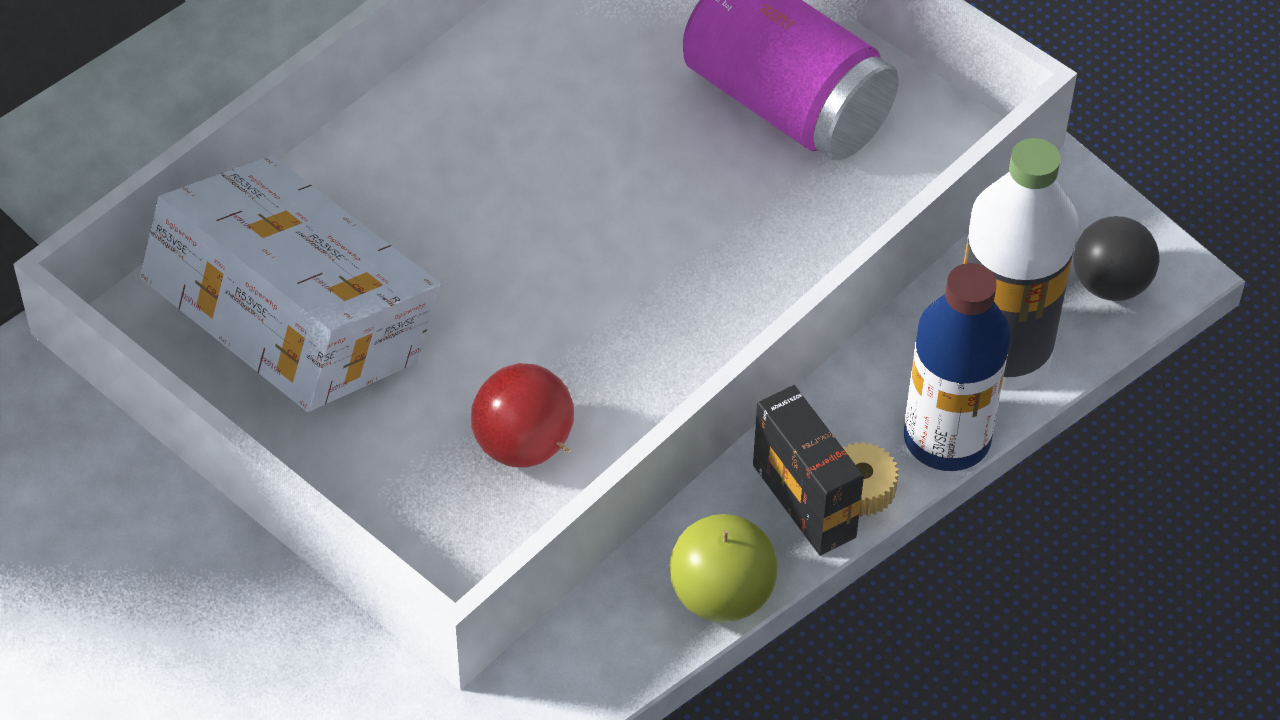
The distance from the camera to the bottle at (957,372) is 6 ft.
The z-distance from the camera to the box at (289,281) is 6 ft.
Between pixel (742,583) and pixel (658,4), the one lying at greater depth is pixel (658,4).
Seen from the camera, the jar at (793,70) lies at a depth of 7 ft.
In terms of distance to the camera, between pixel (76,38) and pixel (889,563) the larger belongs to pixel (889,563).
